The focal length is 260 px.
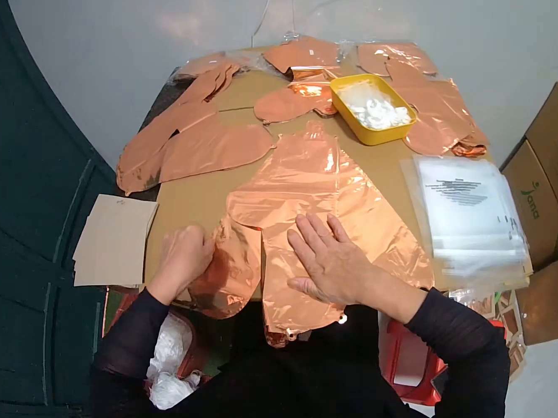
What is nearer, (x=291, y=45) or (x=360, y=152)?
(x=360, y=152)

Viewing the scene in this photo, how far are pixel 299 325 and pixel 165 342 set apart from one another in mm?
840

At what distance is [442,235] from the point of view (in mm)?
377

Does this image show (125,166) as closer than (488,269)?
No

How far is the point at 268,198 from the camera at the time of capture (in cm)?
45.2

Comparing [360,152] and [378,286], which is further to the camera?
[360,152]

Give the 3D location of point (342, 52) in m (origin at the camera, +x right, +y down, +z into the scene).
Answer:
(0.185, -0.490, 0.673)

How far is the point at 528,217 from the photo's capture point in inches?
35.99

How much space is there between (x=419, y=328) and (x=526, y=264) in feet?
1.015

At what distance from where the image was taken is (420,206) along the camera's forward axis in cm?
41.1

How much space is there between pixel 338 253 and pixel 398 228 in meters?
0.124

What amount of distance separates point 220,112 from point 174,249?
39.4cm

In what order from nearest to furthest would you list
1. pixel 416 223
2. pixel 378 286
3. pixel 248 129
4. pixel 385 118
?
pixel 378 286 < pixel 416 223 < pixel 385 118 < pixel 248 129

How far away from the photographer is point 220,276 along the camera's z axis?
0.402 metres

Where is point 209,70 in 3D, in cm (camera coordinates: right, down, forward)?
(-22.2, -43.1, 69.6)

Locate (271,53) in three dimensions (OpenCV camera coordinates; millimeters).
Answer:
(-32, -492, 708)

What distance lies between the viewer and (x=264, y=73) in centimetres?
65.8

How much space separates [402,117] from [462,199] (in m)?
0.207

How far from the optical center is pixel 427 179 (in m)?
0.434

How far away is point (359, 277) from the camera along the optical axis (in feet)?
1.047

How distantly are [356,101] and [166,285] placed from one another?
0.500 meters

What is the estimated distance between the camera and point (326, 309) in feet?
1.149

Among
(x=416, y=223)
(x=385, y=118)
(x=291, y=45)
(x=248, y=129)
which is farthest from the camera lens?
(x=291, y=45)
